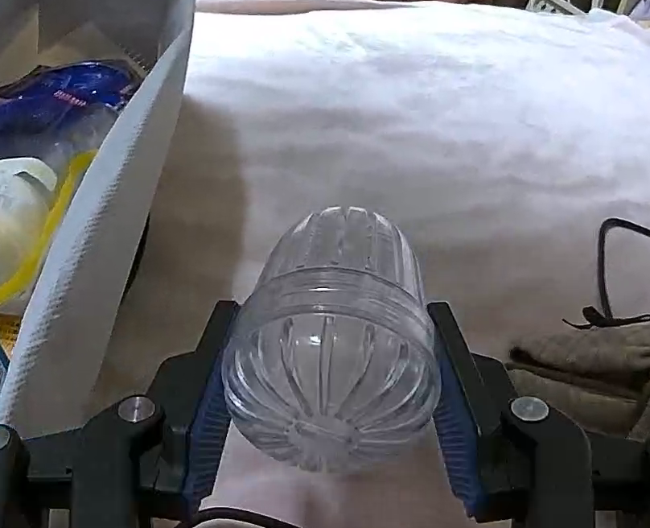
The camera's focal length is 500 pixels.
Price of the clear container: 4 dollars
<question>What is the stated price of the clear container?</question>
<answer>4 dollars</answer>
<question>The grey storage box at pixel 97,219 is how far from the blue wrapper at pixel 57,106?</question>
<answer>around 10.0 cm</answer>
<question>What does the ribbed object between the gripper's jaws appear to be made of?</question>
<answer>Clear plastic or glass</answer>
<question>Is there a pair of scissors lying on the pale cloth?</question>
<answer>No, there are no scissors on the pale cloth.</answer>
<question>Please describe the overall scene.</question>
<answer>A gripper with two black jaws is positioned around a clear, ribbed container above a surface covered with pale cloth. On the left stands a whitish box holding packaged items, including something blue and something with a yellow edge. On the right lies a brownish fabric item with a dark cord near it.</answer>
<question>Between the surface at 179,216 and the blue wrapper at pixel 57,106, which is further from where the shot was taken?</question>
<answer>the surface at 179,216</answer>
